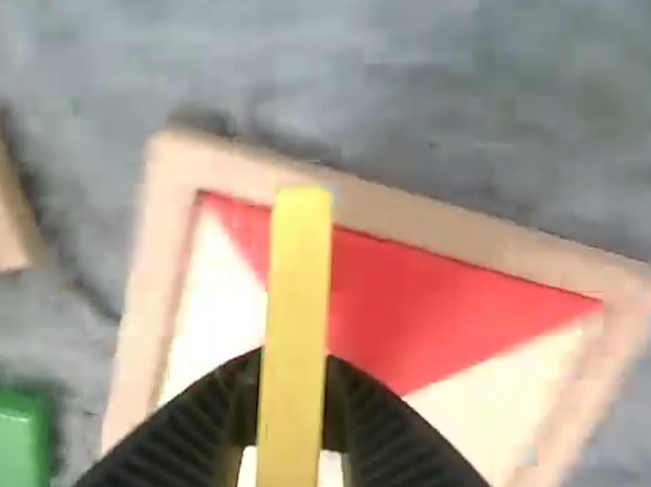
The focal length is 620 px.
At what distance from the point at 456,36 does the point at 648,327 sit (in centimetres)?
8.3

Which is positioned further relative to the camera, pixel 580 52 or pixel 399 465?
pixel 580 52

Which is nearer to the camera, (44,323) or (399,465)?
(399,465)

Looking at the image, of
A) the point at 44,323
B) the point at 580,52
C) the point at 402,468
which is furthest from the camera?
the point at 44,323

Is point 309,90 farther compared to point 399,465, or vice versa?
point 309,90

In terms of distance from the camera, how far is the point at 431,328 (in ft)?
0.488

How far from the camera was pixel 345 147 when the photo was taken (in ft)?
0.467

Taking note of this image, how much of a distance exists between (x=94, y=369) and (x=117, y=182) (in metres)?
0.056

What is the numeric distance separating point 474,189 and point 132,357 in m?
0.095

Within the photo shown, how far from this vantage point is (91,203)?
0.493ft

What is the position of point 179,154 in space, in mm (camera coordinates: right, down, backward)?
(-32, -19, -135)

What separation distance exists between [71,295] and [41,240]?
17 millimetres

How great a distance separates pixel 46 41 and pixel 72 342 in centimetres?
7.8

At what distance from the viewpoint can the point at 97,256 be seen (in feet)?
0.512

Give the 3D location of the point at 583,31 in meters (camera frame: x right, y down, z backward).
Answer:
(0.053, -0.044, -0.131)

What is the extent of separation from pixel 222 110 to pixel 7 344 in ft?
0.302

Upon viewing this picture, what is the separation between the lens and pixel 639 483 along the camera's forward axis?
17.5cm

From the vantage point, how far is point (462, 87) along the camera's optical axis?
13.6cm

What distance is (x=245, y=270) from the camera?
147mm

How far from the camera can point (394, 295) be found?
0.478 ft

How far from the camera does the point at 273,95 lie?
138 mm

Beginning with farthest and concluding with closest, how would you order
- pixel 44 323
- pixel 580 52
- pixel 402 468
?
1. pixel 44 323
2. pixel 580 52
3. pixel 402 468

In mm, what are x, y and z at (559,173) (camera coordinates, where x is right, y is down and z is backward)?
(53, -16, -143)
